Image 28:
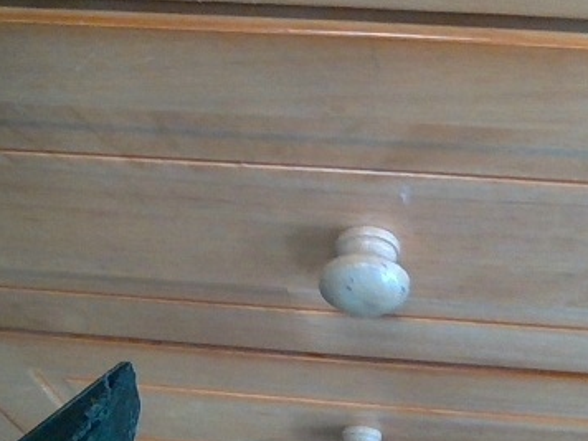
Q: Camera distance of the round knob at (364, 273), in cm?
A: 17.4cm
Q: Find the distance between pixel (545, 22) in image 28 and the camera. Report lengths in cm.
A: 12.7cm
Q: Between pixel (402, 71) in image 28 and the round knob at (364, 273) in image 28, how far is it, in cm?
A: 5.7cm
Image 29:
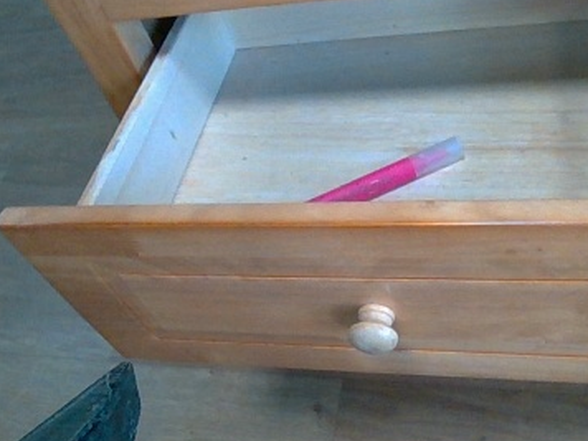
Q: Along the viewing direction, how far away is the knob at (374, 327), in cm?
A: 31.5cm
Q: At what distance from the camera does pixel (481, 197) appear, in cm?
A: 40.6cm
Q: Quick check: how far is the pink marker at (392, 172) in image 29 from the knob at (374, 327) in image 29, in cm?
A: 13.9cm
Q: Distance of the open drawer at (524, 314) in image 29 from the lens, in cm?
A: 30.4cm
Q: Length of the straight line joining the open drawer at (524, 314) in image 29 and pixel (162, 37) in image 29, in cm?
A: 33.2cm
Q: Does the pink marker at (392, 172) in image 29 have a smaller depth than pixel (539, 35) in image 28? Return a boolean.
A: false
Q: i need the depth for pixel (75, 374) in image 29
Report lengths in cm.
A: 78.8cm
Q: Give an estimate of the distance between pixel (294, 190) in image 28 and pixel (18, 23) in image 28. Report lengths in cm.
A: 7.4cm
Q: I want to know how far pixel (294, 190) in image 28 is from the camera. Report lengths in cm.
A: 17.5cm
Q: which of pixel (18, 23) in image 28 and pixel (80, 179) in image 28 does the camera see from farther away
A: pixel (80, 179) in image 28
